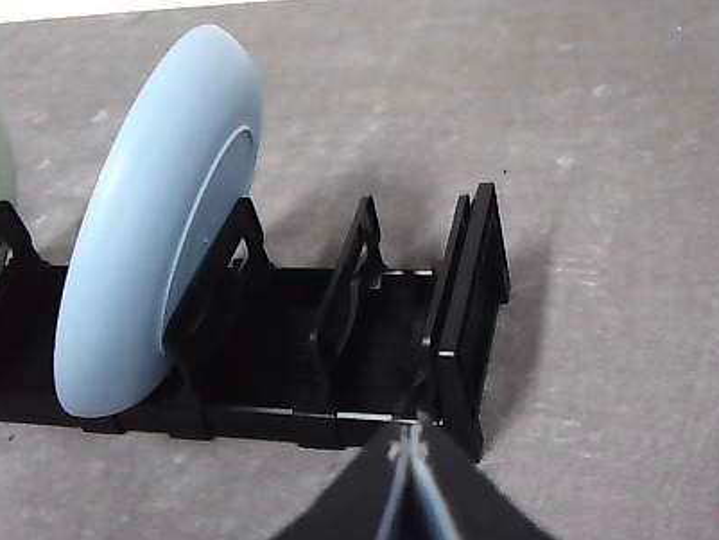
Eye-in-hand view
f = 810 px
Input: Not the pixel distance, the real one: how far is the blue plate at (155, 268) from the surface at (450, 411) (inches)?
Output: 5.6 in.
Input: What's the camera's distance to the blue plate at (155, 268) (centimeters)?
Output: 33.4 cm.
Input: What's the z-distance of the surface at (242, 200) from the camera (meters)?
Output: 0.450 m.
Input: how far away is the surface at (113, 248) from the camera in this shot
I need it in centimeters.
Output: 31.4 cm.
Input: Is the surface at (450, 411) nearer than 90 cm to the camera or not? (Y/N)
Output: Y.
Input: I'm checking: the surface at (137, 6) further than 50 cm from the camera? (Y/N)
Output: Y.
